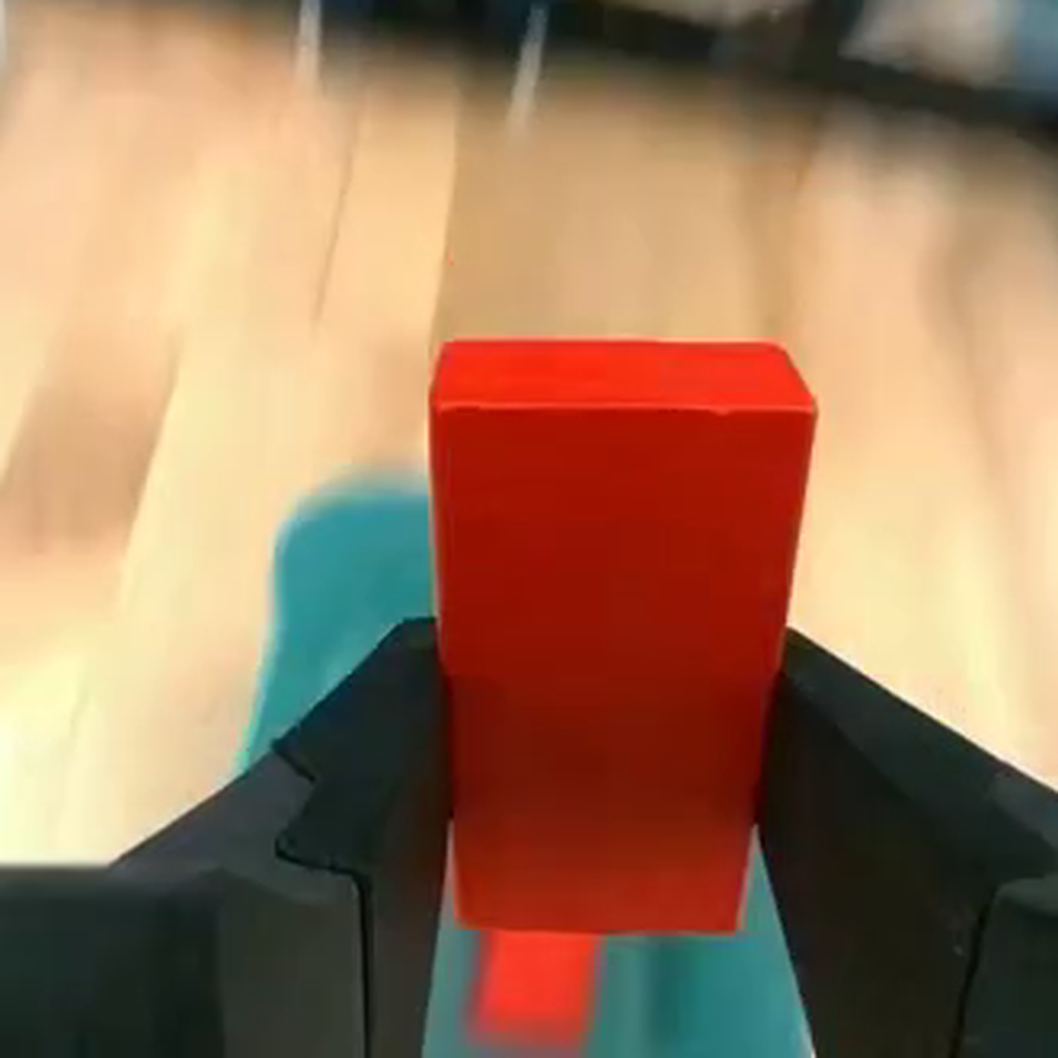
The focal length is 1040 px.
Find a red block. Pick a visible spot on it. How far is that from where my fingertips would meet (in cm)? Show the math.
Where the fingertips would meet: pixel (610, 672), depth ≈ 11.0 cm
Red block: pixel (621, 449), depth ≈ 8.3 cm
Ahead = object depth - fingertip depth = 8.3 - 11.0 = -2.7 cm
Right of the fingertips ≈ -0.2 cm
Down from the fingertips ≈ -2.3 cm
Total distance = √(ahead² + right² + down²) = √((-2.7)² + (-0.2)² + (-2.3)²) = 3.6 cm
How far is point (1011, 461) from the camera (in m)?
0.470
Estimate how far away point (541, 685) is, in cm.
9.4
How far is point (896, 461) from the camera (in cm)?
45.6
